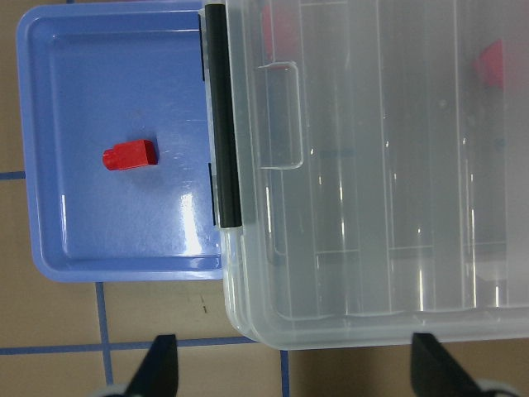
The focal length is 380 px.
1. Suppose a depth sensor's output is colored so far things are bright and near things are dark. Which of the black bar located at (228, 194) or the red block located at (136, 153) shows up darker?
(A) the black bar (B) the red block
A
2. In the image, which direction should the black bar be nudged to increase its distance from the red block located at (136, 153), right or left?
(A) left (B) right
B
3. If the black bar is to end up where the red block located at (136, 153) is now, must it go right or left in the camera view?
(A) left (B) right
A
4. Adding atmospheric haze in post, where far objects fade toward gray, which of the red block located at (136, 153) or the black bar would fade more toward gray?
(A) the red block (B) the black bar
A
